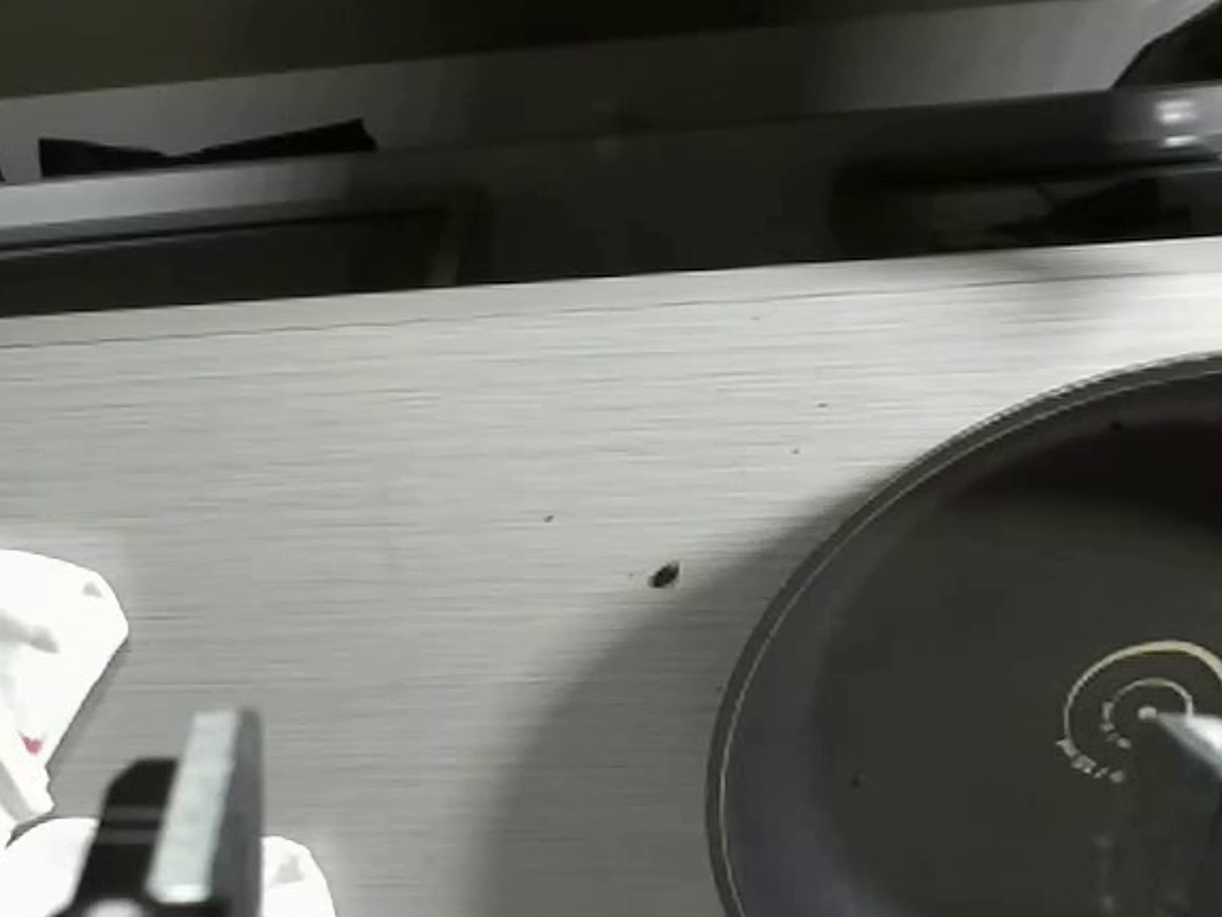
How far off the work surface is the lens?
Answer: The camera is 53.3 cm above the work surface.
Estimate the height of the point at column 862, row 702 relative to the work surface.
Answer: Measured up from the work surface, the point at column 862, row 702 is at 0.0 cm.
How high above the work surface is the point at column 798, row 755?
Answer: Relative to the work surface, the height of the point at column 798, row 755 is 1.7 cm.
